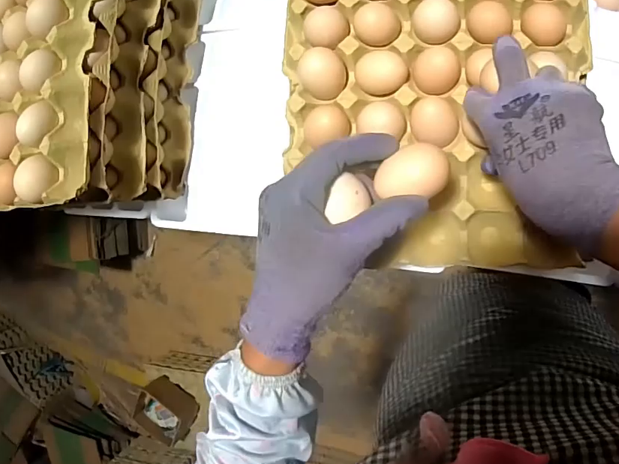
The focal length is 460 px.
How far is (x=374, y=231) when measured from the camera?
0.279m

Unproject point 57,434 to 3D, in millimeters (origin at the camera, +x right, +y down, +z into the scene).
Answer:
(-1049, 734, 1500)

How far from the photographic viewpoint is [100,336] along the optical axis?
5.714 feet

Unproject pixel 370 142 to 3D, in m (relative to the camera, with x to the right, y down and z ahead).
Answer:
(0.036, -0.055, 0.280)

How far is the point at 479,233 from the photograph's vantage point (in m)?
0.397

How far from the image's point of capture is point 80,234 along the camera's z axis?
1.303m

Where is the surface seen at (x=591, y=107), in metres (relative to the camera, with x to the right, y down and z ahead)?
(0.166, -0.081, 0.236)

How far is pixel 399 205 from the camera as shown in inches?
11.18

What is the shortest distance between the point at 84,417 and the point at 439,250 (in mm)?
1748

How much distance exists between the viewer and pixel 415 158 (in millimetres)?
288

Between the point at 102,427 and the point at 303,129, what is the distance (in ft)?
5.521

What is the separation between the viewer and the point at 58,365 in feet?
5.917

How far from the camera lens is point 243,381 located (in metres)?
0.290

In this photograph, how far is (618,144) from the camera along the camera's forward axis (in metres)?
0.389

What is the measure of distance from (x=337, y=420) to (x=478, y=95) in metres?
1.386
